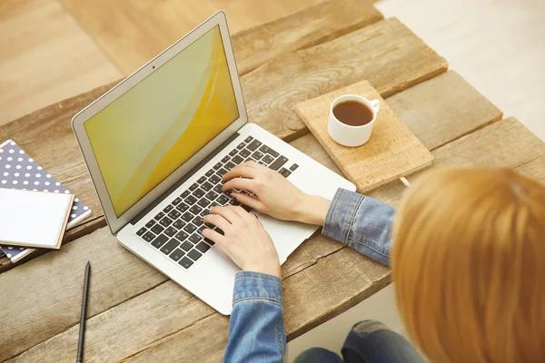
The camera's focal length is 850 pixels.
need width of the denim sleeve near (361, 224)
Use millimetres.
122mm wide.
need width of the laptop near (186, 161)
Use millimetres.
309mm wide.
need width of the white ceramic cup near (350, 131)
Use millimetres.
86mm wide.
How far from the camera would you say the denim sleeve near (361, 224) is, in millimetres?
That's 1387mm.
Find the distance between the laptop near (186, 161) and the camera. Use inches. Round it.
The depth is 58in.
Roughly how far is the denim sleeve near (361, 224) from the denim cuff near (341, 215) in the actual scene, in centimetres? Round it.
It's about 3cm.
